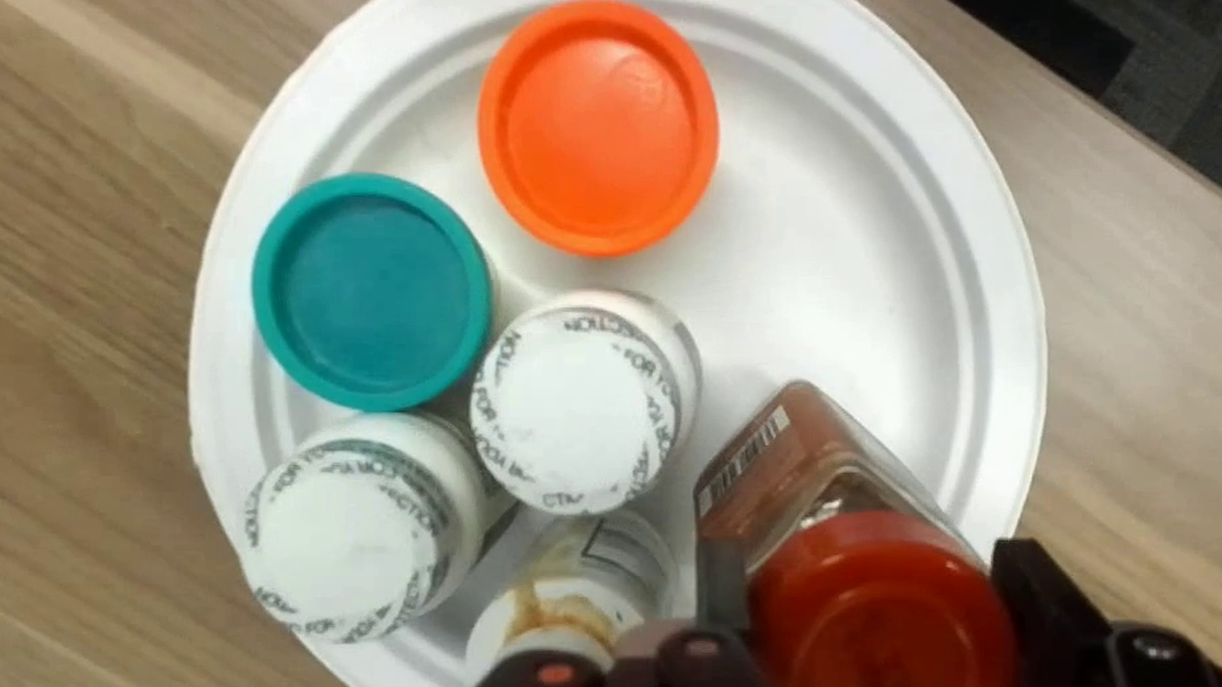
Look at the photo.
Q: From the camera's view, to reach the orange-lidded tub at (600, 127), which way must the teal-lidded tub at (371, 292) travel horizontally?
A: Right.
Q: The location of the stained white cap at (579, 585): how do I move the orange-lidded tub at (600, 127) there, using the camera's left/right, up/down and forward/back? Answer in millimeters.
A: 5 millimetres to the left; 95 millimetres down; 2 millimetres forward.
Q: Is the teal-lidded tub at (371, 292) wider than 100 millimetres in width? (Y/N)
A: N.
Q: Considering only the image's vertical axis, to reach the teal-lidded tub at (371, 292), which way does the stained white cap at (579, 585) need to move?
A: Up.
